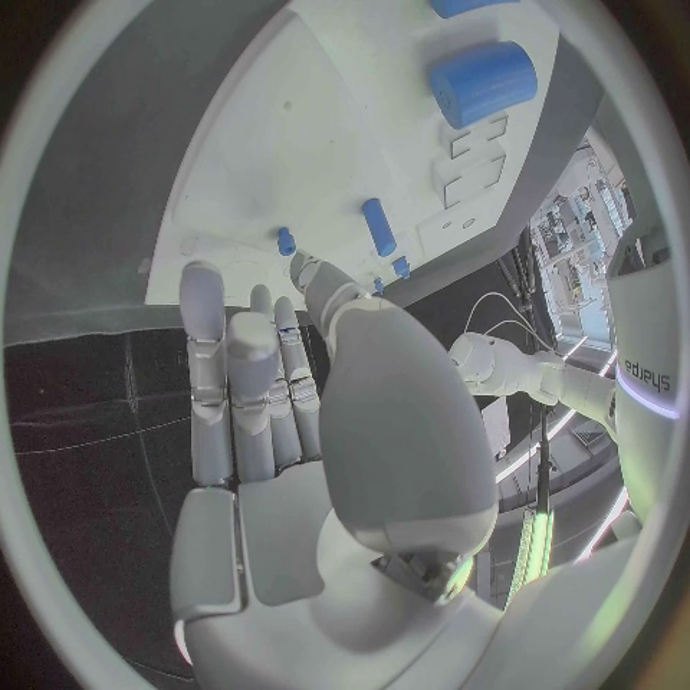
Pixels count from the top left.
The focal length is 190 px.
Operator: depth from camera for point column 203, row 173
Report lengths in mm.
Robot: 77
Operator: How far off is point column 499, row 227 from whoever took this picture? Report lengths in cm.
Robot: 29.4
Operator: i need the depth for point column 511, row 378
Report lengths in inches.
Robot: 12.9
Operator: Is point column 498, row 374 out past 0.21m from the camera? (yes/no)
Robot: yes
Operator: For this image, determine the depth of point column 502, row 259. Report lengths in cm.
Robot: 58.7
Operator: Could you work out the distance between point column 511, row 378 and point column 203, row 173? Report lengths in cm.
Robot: 54.2
